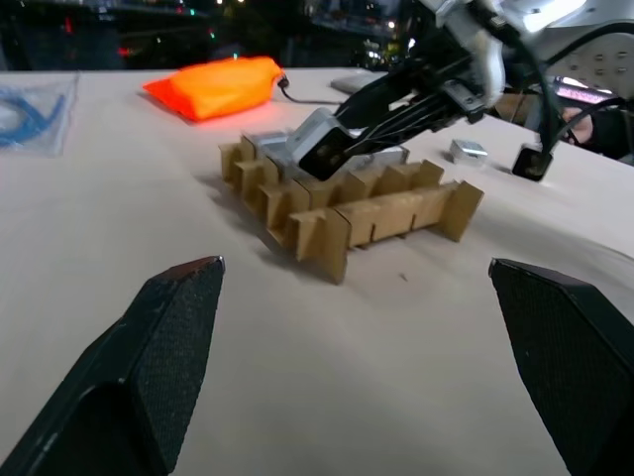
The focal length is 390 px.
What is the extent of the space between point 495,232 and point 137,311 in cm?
35.3

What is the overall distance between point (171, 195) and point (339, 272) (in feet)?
0.509

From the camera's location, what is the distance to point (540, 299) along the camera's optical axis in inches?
3.12

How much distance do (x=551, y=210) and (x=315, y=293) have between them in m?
0.313

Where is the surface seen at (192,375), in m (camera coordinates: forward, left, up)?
(0.079, 0.025, -0.028)

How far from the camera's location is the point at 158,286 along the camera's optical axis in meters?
0.073

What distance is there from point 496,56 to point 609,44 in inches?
3.79

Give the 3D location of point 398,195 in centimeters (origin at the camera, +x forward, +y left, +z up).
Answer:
(30.7, -6.3, 3.4)

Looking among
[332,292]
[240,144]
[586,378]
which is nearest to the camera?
[586,378]

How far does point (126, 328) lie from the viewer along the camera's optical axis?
63 millimetres

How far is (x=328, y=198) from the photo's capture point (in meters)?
0.297

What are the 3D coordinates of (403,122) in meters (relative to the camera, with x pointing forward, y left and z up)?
(0.264, -0.058, 0.079)

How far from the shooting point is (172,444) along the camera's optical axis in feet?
0.224

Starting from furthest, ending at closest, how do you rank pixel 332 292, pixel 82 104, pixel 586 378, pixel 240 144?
pixel 82 104
pixel 240 144
pixel 332 292
pixel 586 378

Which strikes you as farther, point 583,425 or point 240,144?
point 240,144

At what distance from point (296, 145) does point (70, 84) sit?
382mm

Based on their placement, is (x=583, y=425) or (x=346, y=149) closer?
(x=583, y=425)

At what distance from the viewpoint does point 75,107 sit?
17.21 inches

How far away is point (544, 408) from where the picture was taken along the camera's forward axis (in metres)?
0.078

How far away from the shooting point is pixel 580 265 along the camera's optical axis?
33.4 centimetres

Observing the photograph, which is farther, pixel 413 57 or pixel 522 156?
pixel 522 156

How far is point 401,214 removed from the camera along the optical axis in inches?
12.17

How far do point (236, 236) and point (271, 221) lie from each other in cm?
2.8
